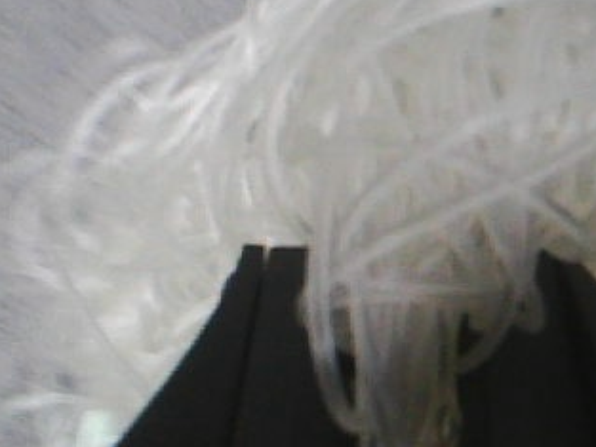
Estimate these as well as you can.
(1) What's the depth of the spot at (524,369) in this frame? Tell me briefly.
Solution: 9 cm.
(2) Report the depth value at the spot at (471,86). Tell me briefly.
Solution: It's about 12 cm away.
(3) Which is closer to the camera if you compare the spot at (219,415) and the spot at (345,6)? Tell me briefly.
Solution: It's the spot at (219,415).
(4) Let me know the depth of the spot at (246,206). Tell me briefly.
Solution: The spot at (246,206) sits about 18 cm away.
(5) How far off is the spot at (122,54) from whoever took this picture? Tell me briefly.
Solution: Around 28 cm.
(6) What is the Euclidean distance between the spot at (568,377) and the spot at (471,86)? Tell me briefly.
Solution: My estimate is 4 cm.
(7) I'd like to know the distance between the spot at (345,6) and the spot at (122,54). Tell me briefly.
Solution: It's about 15 cm.
